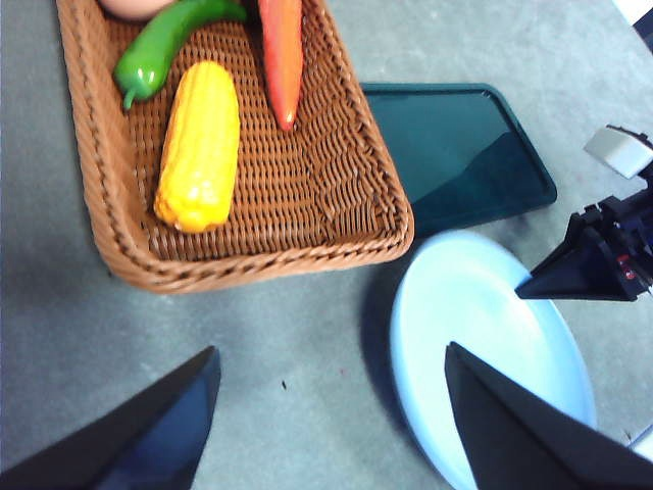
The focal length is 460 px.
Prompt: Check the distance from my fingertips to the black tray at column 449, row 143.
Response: 40.2 cm in a straight line.

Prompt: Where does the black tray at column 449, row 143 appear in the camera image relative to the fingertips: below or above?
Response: In the camera image, the black tray at column 449, row 143 is above the fingertips.

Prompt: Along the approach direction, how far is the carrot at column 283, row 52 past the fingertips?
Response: Approx. 29.5 cm.

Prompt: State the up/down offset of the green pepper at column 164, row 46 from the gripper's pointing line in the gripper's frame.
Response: Go 8.8 cm up.

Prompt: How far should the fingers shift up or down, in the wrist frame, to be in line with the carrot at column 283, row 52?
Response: That's 8.5 cm up, gripper frame.

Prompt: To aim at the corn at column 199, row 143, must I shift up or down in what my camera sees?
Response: That's a move up.

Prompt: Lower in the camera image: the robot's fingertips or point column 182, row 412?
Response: Point column 182, row 412 is lower in the camera image.

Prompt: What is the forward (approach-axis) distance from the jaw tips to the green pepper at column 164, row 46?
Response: Something like 25.3 cm.

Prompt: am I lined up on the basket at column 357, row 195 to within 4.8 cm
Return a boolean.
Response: true

